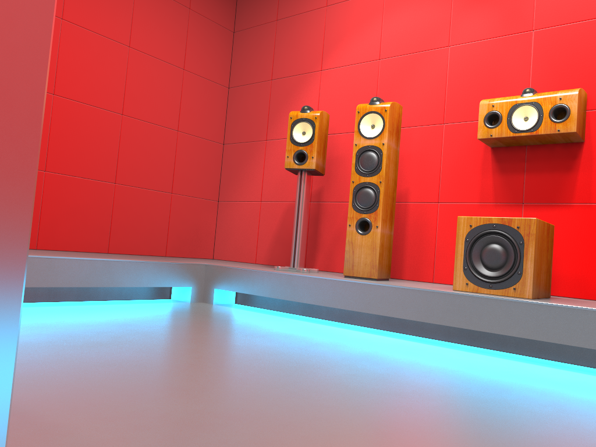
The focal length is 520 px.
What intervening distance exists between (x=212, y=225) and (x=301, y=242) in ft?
4.56

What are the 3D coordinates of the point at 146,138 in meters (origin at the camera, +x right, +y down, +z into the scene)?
(-1.14, -0.64, 3.88)

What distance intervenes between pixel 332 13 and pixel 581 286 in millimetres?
2561

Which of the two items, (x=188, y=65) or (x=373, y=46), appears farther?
(x=188, y=65)

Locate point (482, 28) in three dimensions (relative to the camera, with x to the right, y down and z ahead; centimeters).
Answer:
(112, -119, 315)

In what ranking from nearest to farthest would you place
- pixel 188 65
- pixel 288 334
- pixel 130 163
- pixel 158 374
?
1. pixel 158 374
2. pixel 288 334
3. pixel 130 163
4. pixel 188 65

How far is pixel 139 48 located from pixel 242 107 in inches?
37.8

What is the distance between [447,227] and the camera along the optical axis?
317 centimetres

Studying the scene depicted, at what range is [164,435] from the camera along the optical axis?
3.26ft

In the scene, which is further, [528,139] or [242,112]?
[242,112]

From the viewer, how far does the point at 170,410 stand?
1144mm

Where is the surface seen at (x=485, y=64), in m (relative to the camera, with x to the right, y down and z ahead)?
(1.13, -0.96, 3.12)

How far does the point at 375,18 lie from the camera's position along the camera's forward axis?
3.64m

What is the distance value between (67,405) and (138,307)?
1.74 metres

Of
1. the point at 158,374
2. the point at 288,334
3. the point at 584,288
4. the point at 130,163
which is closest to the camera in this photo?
the point at 158,374

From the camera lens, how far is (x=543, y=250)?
7.84ft

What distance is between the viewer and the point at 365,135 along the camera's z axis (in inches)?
116

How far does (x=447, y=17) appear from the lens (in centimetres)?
330

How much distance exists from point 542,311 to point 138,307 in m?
1.99

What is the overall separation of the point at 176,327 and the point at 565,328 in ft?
5.24

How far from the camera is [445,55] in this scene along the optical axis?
328 cm

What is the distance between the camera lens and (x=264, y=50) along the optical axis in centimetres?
429
